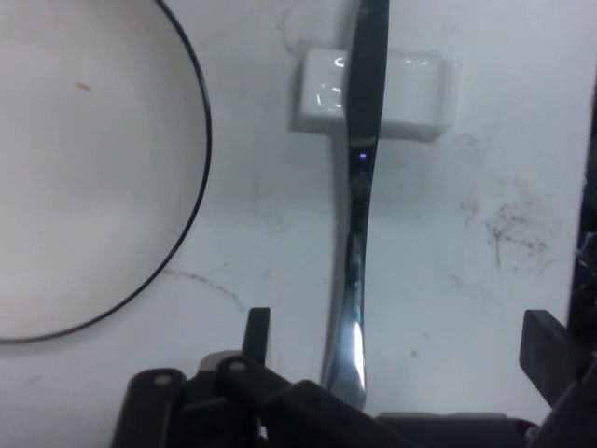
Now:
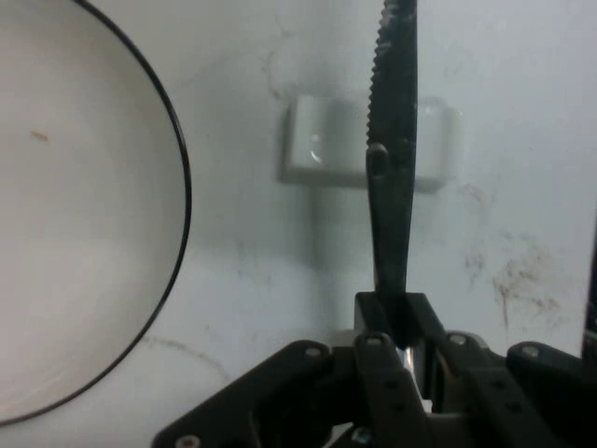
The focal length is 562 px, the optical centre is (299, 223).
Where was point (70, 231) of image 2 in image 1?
[105, 173]
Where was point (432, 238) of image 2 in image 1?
[431, 184]
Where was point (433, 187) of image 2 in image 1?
[432, 136]
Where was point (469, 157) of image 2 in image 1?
[467, 109]
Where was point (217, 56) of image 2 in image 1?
[236, 16]
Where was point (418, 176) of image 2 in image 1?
[417, 125]
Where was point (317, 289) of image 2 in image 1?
[324, 230]
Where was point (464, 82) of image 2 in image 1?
[462, 39]
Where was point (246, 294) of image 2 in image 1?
[260, 233]
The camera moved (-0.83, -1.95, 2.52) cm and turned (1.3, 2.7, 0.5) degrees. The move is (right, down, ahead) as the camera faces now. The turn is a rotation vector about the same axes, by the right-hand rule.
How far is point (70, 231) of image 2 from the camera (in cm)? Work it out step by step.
Match in image 1: (105, 173)
Lens distortion: small
With the camera's turn undone = (105, 173) rotated by (-1.3, -2.7, -0.5) degrees = (75, 187)
Parallax in y = 187 - 231 = -44 px
Pixels from centre = 187 - 223 = -36 px
Depth = (focal length * move down - pixels from centre * move ahead) / parallax = (562 * (-1.95) - (-36) * 2.52) / (-44) = (-1095.9 - (-90.72)) / (-44) = -1005.18 / (-44) = 22.8 cm
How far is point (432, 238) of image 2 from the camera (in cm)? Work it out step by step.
Match in image 1: (431, 184)
Lens distortion: small
With the camera's turn undone = (431, 184) rotated by (-1.3, -2.7, -0.5) degrees = (403, 196)
Parallax in y = 196 - 238 = -42 px
Pixels from centre = 196 - 223 = -27 px
Depth = (focal length * move down - pixels from centre * move ahead) / parallax = (562 * (-1.95) - (-27) * 2.52) / (-42) = (-1095.9 - (-68.04)) / (-42) = -1027.86 / (-42) = 24.5 cm
